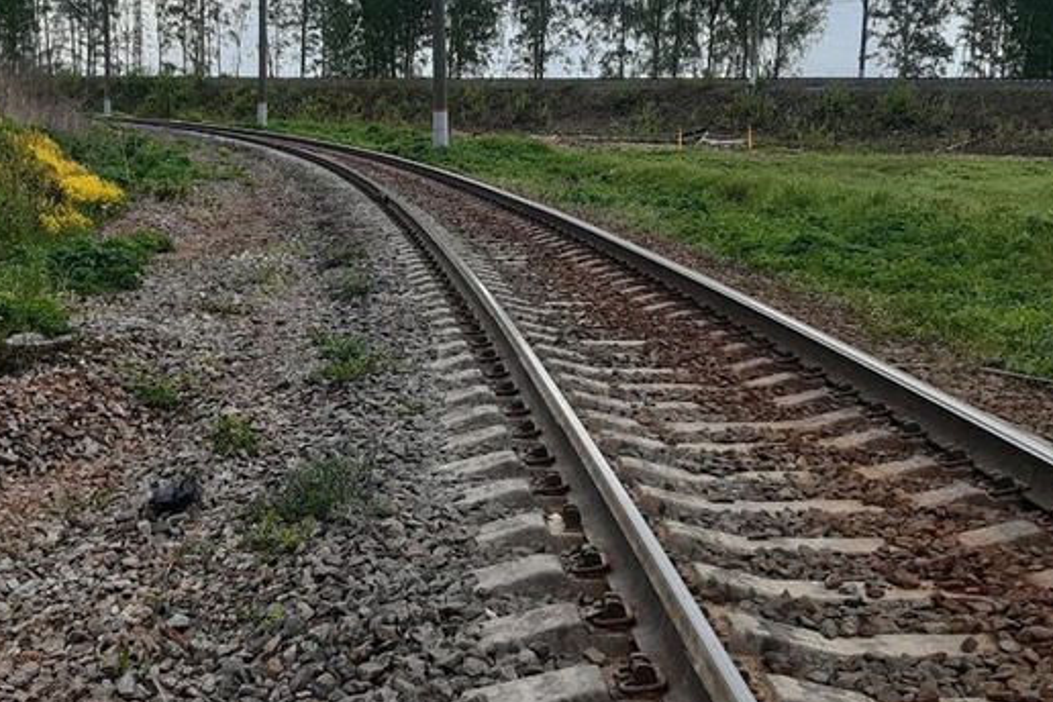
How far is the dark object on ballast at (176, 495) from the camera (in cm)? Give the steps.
Edge pixels: (146, 505), (201, 489)
Physical size ≈ 26.3 cm
Size in pixels = √((201 − 146)² + (505 − 489)²) = 57 px
Focal length ≈ 1110 px
Depth = focal length × physical size / size in pixels = 1110 × 26.3 / 57 = 512.2 cm
